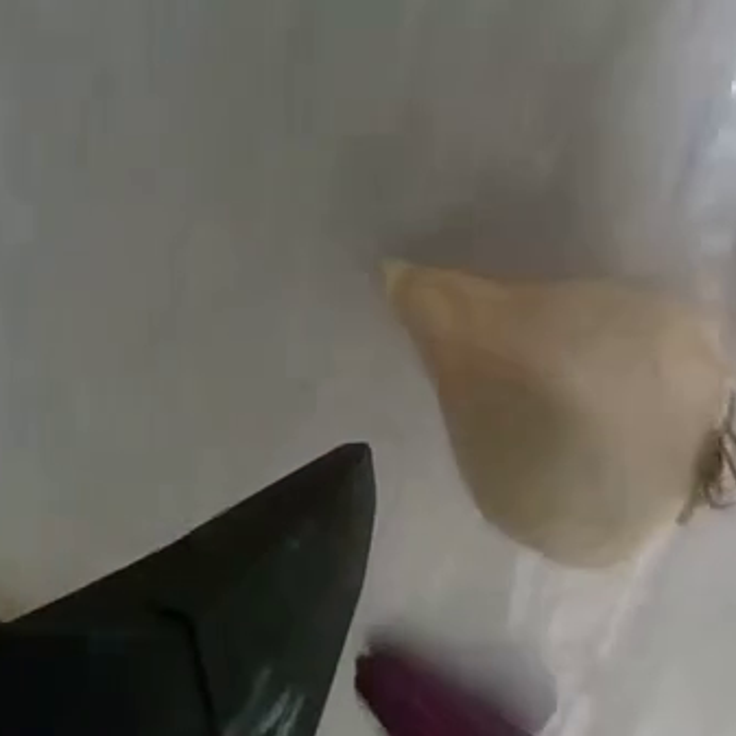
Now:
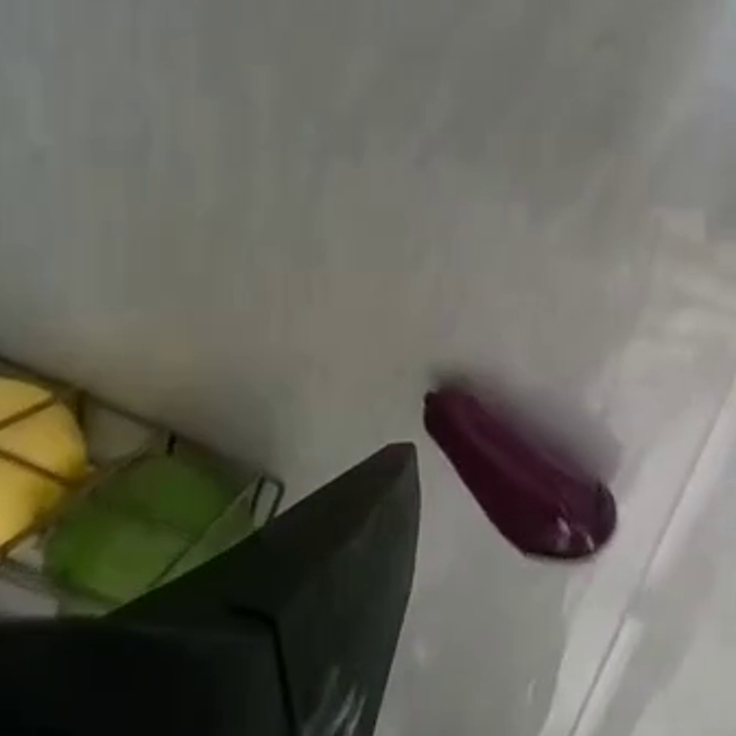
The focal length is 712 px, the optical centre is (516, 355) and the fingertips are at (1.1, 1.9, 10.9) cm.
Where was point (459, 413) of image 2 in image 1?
[389, 684]
